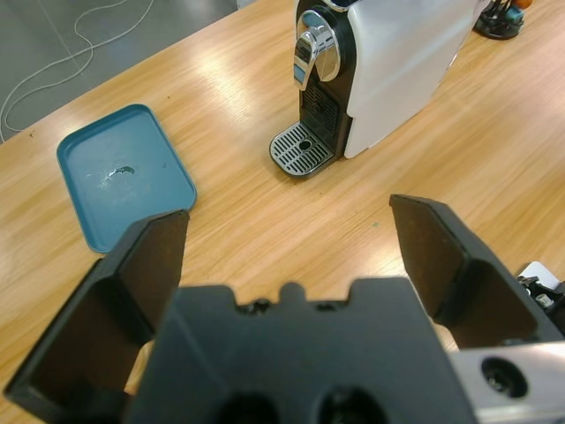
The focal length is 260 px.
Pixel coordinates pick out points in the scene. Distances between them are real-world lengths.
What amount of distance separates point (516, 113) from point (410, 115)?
7.35 inches

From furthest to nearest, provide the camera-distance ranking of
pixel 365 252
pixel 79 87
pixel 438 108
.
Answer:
pixel 79 87, pixel 438 108, pixel 365 252

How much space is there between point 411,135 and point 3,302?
66.7 cm

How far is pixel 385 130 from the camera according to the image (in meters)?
0.406

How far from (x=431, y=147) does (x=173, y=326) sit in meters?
0.470

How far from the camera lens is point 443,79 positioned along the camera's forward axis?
463 millimetres

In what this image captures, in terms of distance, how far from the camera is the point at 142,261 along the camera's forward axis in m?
0.084

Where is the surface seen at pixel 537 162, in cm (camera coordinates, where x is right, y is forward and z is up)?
(38.9, 40.2, 10.3)

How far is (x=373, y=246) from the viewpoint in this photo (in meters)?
0.370

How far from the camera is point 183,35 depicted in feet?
5.294

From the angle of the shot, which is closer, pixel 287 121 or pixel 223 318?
pixel 223 318

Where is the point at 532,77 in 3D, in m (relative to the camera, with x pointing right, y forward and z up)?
(0.444, 0.459, 0.276)

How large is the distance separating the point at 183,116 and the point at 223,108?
0.072 metres

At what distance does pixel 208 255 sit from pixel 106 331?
0.310 m

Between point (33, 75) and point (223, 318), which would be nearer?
point (223, 318)

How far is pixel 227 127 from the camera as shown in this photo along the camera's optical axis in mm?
447

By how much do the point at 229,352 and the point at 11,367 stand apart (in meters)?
0.487

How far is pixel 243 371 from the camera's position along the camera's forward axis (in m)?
0.043

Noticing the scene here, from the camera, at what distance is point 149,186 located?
412mm

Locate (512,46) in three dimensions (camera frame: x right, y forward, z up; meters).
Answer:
(0.431, 0.486, 0.351)

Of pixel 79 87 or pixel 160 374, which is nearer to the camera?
pixel 160 374

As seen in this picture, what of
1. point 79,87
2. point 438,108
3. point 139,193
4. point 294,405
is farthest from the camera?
point 79,87

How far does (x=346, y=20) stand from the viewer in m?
0.228
